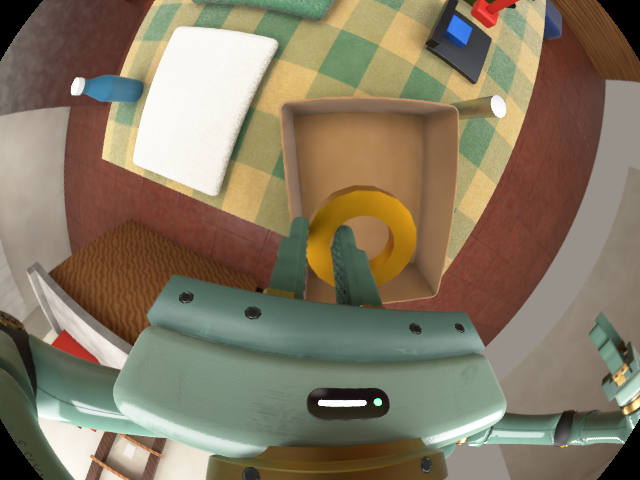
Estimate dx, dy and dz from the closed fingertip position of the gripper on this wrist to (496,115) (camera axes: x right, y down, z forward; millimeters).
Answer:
(236, -163, 43)

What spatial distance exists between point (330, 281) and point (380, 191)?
2.96 inches

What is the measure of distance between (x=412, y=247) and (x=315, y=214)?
7.4cm

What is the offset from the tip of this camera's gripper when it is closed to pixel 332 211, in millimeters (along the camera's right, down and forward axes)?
(8, -14, -14)

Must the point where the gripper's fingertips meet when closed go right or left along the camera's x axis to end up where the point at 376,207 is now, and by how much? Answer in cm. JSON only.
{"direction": "right", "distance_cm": 3.6}

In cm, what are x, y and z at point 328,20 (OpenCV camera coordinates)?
(1.6, -42.6, 27.7)

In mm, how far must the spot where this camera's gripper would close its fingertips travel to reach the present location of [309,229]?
12

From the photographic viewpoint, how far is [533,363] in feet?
6.69

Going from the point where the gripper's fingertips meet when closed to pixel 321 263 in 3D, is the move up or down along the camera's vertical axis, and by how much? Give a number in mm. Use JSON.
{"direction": "down", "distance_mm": 21}

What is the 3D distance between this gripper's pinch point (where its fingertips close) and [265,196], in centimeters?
31.3

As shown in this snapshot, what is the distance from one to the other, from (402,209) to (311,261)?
0.237ft

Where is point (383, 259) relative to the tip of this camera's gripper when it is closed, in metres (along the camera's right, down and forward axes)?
(0.047, 0.019, 0.008)

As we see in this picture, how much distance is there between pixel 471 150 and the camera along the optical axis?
1.245 ft

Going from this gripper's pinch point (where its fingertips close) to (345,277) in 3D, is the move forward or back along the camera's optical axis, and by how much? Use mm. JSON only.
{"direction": "back", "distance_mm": 48}

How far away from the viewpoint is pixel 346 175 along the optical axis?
411 mm

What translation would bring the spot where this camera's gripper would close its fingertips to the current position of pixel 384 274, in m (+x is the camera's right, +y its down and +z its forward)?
(0.049, 0.031, 0.009)

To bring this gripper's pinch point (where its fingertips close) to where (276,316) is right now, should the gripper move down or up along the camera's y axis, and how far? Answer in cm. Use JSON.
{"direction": "down", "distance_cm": 2.6}

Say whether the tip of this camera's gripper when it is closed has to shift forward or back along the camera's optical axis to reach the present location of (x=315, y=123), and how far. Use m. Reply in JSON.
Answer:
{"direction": "forward", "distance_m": 0.217}

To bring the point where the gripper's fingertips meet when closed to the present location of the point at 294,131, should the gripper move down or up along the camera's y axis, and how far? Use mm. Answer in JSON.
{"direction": "up", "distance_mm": 196}

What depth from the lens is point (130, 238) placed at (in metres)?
1.12
